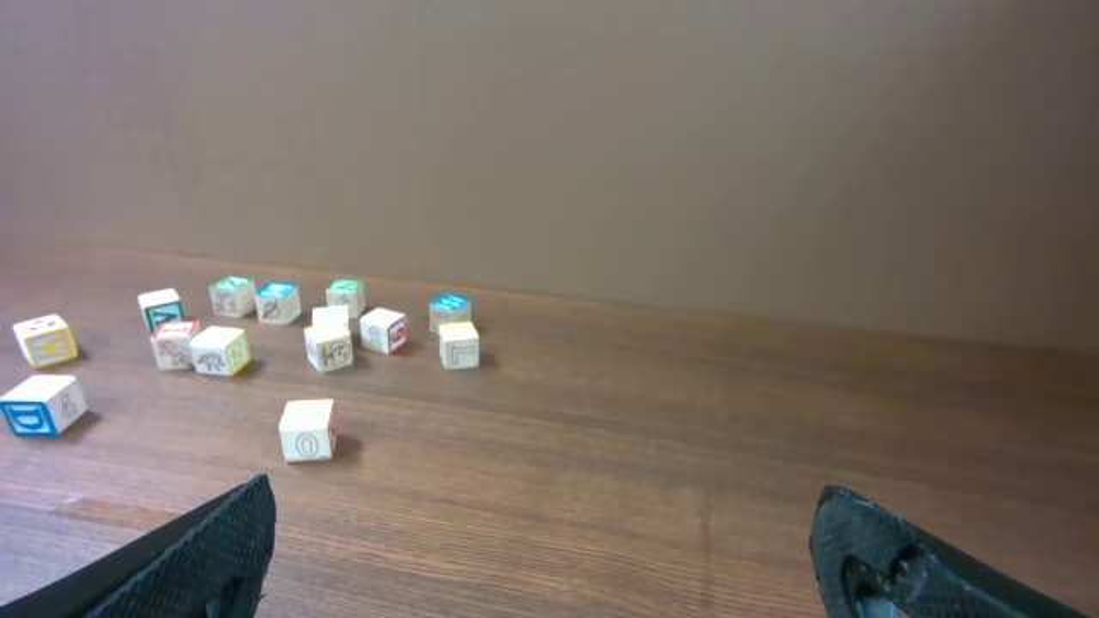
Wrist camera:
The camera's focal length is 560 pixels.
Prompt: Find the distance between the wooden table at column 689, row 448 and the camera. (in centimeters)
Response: 40.4

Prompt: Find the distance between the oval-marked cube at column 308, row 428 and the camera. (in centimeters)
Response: 35.9

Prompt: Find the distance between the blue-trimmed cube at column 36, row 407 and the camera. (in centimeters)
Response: 37.0

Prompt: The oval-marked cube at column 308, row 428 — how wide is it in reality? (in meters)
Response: 0.034

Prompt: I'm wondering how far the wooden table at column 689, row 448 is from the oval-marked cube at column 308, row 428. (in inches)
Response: 10.4

